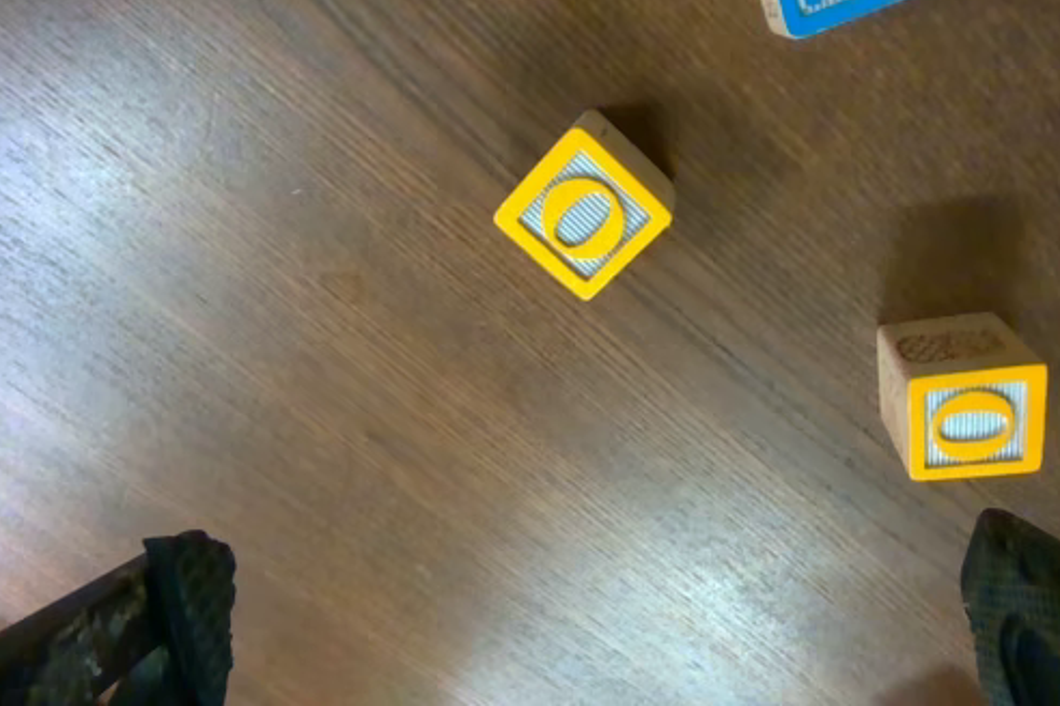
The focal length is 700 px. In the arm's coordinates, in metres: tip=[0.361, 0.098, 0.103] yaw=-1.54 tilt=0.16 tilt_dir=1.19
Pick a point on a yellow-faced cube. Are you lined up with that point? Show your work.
Yellow-faced cube: at (582, 214)
Going straight down, the gripper lands at: (629, 289)
Gap right in the picture ≈ -0.010 m
Gap up in the picture ≈ 0.029 m
Picture right, in the arm's axes = (cos(yaw), sin(yaw)) = (cos(-1.54), sin(-1.54)) = (0.031, -1.000)
Picture up, in the arm's axes = (-sin(yaw), cos(yaw)) = (1.000, 0.031)
Move = gap right × picture right + gap up × picture up = -0.010 × (0.031, -1.000) + 0.029 × (1.000, 0.031) = (0.029, 0.011) m
Target = tip + move = (0.361, 0.098) + (0.029, 0.011) = (0.390, 0.109) m
Distance to move = √(0.029² + 0.011²) = 0.031 m
Lined up (within 0.02 m)? 0.031 ≥ 0.02, so no
